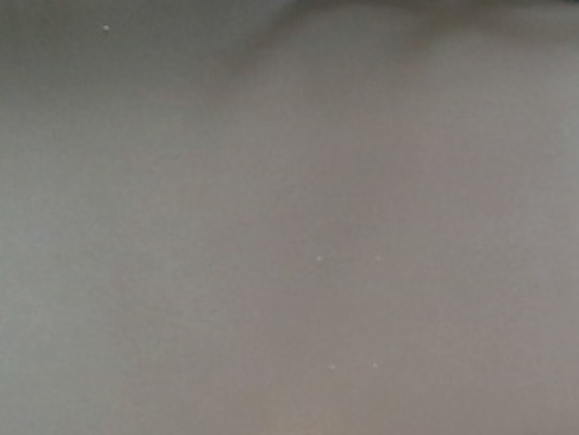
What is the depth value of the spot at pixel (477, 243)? 22.2 in
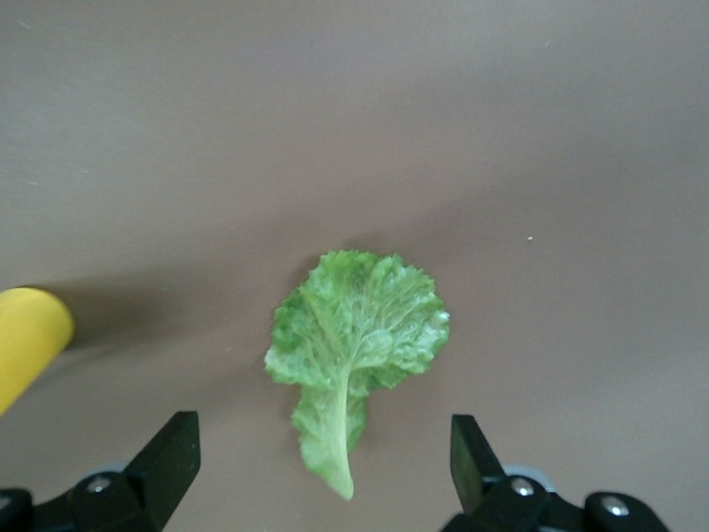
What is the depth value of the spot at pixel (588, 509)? 3.8 in
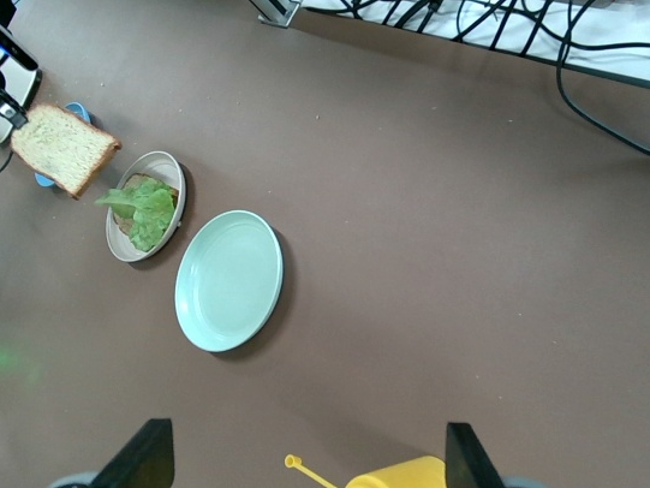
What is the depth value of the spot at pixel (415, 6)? 23.7 in
